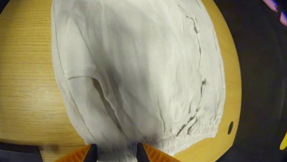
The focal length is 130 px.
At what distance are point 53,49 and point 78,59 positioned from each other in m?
0.030

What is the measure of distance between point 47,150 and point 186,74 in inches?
8.81

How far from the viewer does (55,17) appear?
4.03 inches

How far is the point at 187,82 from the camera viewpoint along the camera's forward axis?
202mm

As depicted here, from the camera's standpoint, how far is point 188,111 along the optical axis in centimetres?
20.2

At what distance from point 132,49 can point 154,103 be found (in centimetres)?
8.0

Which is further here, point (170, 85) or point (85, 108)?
point (170, 85)

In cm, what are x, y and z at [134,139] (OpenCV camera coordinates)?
(-0.8, 8.1, 14.3)

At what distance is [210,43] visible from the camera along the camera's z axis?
0.953 feet

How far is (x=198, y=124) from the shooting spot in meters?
0.217

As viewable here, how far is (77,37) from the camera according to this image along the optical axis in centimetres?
11.3

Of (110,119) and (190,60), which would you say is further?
(190,60)

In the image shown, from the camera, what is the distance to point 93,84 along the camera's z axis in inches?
4.69

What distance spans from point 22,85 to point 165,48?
18.7cm

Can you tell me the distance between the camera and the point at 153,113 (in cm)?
15.9

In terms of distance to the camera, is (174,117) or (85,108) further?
(174,117)

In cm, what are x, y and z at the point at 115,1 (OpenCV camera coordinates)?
(-3.0, -12.1, 14.1)
